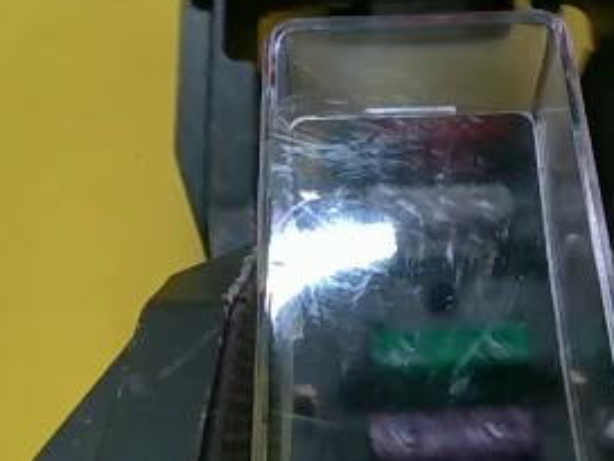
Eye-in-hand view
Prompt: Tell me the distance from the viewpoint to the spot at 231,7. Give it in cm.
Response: 13.2 cm.

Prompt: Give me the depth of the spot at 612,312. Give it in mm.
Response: 86 mm.

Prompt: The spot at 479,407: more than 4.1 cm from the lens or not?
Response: Yes.

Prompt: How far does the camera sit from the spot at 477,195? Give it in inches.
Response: 3.8 in.

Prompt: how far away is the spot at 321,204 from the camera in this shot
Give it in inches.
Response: 3.8 in.

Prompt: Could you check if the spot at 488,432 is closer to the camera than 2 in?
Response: No.

